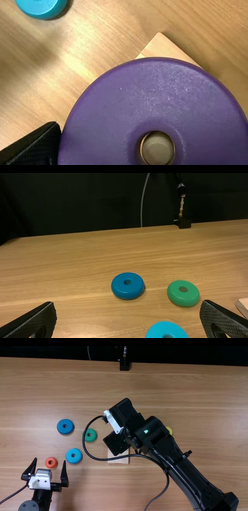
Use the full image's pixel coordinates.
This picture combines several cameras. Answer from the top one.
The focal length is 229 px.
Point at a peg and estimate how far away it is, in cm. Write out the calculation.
Position in the image: (157, 150)
Edge pixels: (140, 150), (174, 150)
Apparent size = 174 - 140 = 34 px
True size ≈ 1.3 cm
Depth = focal length × true size / apparent size = 229 × 1.3 / 34 = 8.8 cm
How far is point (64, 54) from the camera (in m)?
0.29
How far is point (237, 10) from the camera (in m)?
0.27
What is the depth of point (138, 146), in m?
0.09
